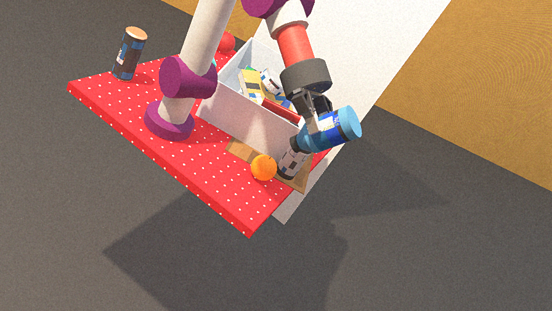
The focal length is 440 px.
Is the bottle seen at 331,132 at a shallower depth than the spot at 261,113? Reply YES or NO.
YES

Is the spot at 10,185 at a shallower depth than the spot at 175,121? Reply YES or NO.
NO

Is the spot at 112,44 at a shallower depth than the can seen at 129,53? Reply YES or NO.
NO

Is the spot at 103,213 at a shallower depth than the spot at 133,37? Reply YES or NO.
NO

please estimate depth for the hammer seen at 281,110
Answer in inches.
46.0

how far away is the spot at 156,129 from the camera in this shot
Answer in inches.
40.2

